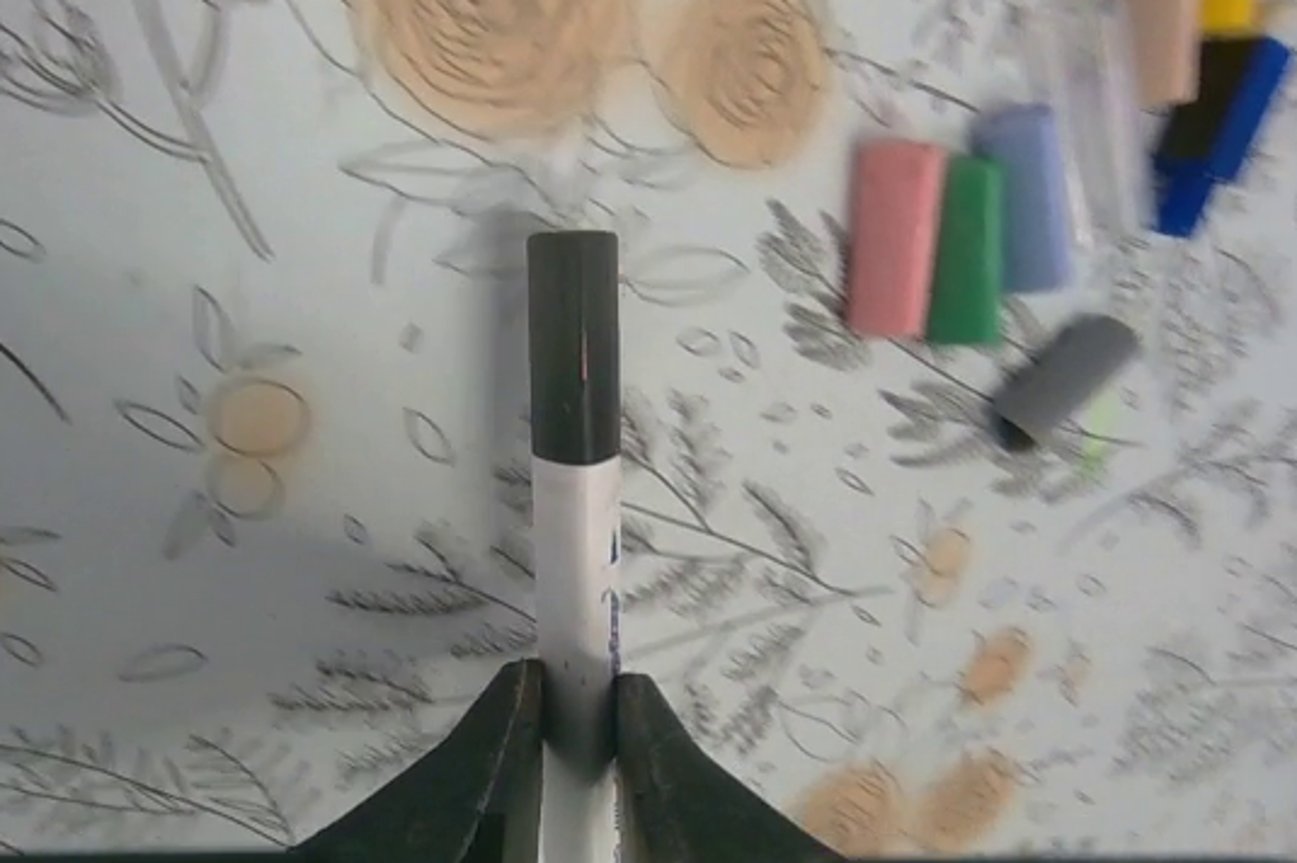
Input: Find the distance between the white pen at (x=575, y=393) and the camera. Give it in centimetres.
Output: Approximately 12.6cm.
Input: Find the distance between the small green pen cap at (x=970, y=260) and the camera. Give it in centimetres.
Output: Approximately 15.9cm.
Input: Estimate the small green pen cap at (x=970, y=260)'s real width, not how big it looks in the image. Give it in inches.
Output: Somewhere near 0.4in.
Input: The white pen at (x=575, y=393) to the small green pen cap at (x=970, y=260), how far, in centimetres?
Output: They're about 8.0cm apart.
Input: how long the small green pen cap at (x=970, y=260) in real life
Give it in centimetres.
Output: Around 3.0cm, longest side.
